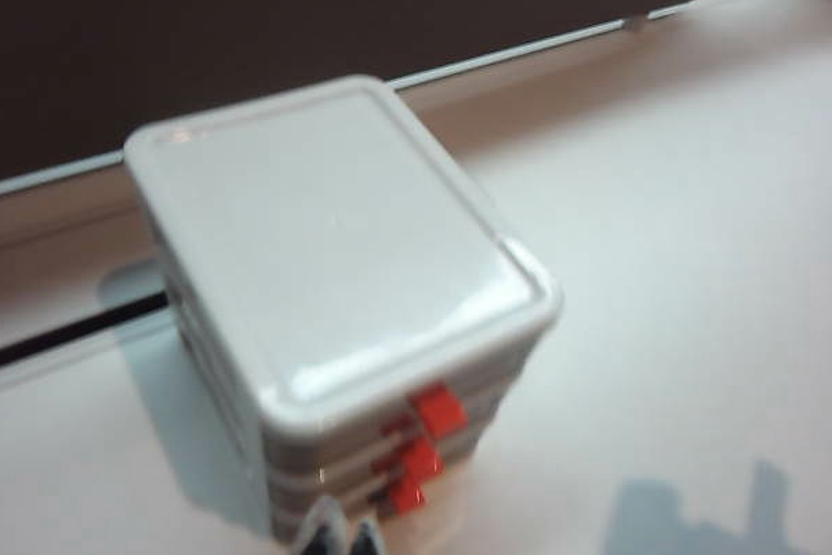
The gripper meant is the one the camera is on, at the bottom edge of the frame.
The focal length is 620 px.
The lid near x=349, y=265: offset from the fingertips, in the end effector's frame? 0.5 in left, 1.1 in down, 6.2 in forward
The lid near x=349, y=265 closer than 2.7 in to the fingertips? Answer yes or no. no
